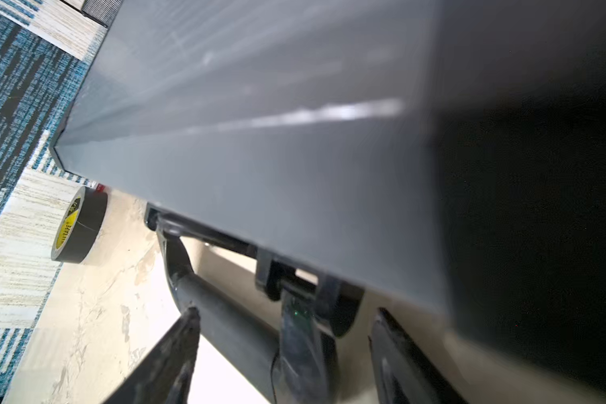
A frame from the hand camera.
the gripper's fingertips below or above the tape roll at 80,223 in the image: below
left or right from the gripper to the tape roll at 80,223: left
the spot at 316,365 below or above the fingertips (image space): below
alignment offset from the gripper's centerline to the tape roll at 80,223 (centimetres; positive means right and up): [-29, -15]
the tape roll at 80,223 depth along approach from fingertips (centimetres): 24
